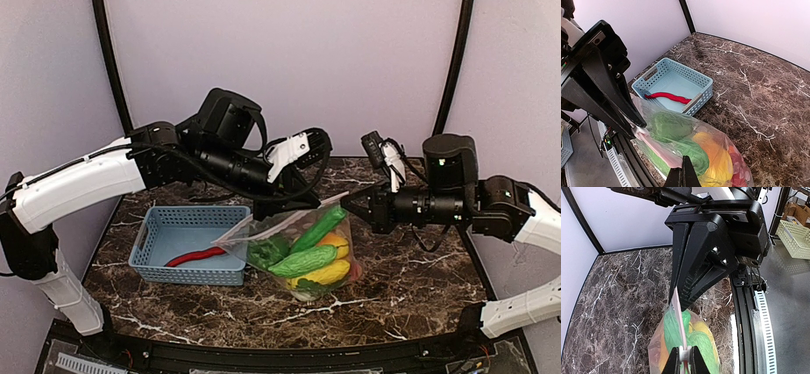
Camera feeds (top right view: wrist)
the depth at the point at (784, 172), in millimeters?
I'd say 246 mm.
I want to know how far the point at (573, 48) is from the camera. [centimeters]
I'd estimate 9.3 cm.
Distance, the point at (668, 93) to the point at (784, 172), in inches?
The distance is about 19.7 in.
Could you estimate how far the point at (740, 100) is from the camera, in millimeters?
Estimated at 438 mm.
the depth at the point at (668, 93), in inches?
Somewhere near 21.5 in.
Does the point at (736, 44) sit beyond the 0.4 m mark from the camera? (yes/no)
Yes.
